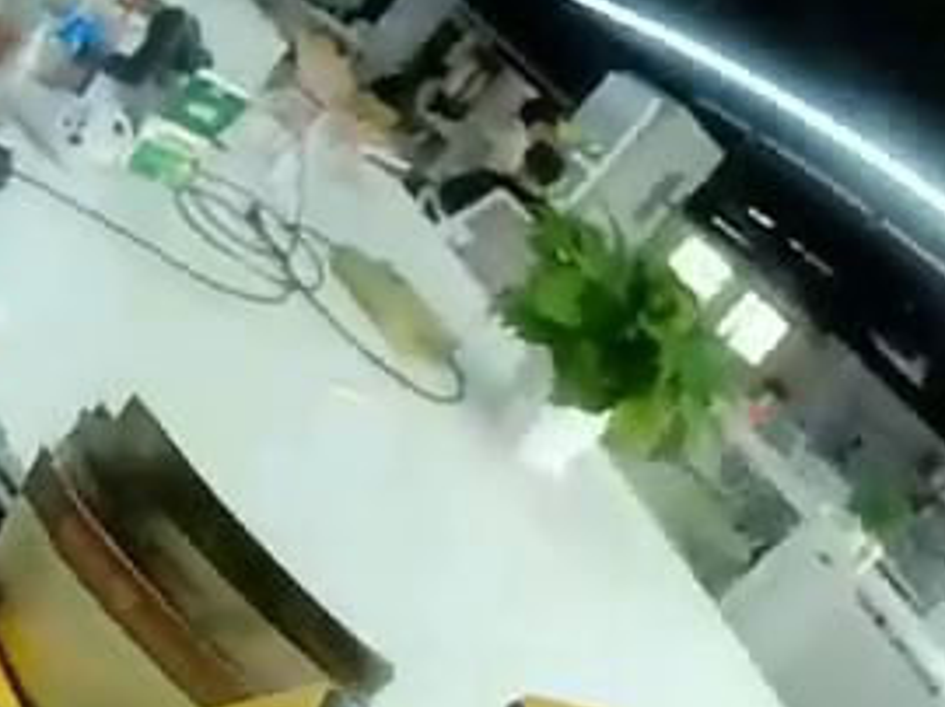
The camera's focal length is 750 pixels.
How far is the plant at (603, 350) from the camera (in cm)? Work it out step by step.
Physical size ~ 20.7 cm
Edge pixels: (571, 404), (661, 258)
Size in the image = sqrt((661 - 571)**2 + (404 - 258)**2) = 172 px
Distance from the camera = focal length * physical size / size in the image = 750 * 20.7 / 172 = 90.3 cm
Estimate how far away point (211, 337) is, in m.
0.64
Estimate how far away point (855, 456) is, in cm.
517.5
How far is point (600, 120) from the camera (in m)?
5.74
